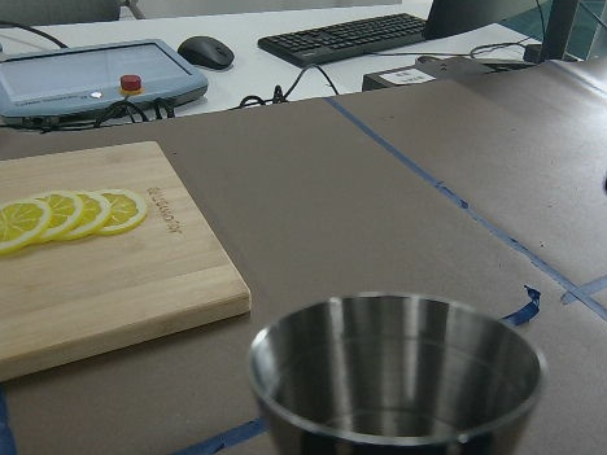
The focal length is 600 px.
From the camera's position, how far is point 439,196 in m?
0.564

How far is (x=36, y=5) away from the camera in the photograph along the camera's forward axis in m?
1.849

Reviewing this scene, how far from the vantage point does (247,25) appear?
4.223 ft

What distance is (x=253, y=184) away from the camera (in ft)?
1.828

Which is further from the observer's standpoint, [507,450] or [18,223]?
[18,223]

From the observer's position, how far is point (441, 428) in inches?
6.55

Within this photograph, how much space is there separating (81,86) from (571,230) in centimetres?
69.7

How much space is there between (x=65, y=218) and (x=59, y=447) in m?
0.176

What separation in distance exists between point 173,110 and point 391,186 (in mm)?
441

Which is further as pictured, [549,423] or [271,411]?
[549,423]

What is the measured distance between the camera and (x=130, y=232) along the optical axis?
0.454m

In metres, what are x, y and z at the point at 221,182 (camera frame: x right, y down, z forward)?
(-0.075, -0.042, 0.557)

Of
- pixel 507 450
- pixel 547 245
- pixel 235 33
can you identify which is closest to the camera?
pixel 507 450

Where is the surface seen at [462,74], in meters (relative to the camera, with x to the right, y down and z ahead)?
(0.254, -0.245, 0.949)

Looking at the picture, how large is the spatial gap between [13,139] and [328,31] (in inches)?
31.90

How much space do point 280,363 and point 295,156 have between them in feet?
1.527

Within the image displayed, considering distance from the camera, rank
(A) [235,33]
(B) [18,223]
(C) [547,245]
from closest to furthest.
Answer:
(B) [18,223] → (C) [547,245] → (A) [235,33]

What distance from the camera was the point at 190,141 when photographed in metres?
0.615

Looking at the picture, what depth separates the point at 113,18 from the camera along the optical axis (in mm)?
2006

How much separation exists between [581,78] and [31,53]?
2.789 feet

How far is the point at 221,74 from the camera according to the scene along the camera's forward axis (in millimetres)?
1043

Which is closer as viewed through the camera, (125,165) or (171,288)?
(171,288)

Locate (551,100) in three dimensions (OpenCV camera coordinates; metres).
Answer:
(0.334, -0.171, 0.794)
